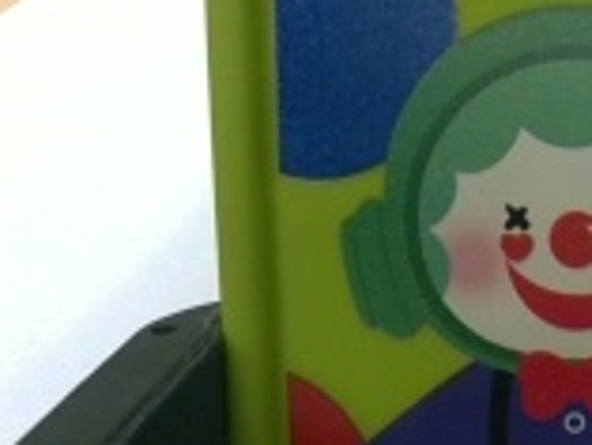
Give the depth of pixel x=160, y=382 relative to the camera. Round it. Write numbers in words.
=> Eight centimetres.
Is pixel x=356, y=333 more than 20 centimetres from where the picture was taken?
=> No.
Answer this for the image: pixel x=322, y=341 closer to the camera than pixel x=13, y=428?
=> Yes.
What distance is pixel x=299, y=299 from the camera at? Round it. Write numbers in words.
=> Eight centimetres.
